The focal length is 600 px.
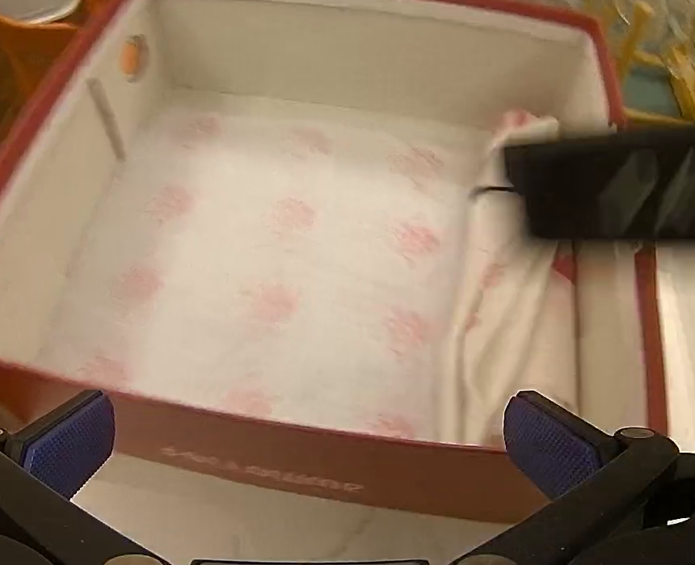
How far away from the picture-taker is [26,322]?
0.245m

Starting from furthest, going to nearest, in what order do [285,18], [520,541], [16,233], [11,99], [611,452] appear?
[11,99]
[285,18]
[16,233]
[611,452]
[520,541]

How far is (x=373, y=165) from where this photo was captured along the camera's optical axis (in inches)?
13.22

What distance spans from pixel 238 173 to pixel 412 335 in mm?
132

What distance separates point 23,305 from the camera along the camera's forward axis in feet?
0.787

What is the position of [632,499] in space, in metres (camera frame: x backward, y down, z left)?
(-0.075, 0.031, -0.040)

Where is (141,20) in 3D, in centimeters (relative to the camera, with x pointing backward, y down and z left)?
(-30.2, -14.6, 11.4)

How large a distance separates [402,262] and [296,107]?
118mm

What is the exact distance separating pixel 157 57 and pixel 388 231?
174 mm

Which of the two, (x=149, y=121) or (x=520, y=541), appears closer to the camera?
(x=520, y=541)

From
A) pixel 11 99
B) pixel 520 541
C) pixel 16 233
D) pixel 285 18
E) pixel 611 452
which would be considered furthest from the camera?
pixel 11 99

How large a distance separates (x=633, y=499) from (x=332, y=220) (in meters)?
0.258

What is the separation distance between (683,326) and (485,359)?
0.443 feet

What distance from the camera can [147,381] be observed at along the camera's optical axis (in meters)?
0.266

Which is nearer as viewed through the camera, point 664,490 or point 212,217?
point 664,490

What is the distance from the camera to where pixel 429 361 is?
0.930 feet

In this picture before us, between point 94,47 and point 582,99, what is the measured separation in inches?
9.89

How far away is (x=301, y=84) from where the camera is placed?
1.122 feet

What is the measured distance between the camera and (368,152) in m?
0.339

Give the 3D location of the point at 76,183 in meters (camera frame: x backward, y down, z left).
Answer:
(-0.274, -0.048, 0.133)

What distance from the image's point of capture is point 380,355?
284mm

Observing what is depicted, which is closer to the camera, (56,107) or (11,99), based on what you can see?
(56,107)

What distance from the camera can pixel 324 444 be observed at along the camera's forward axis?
0.178 meters
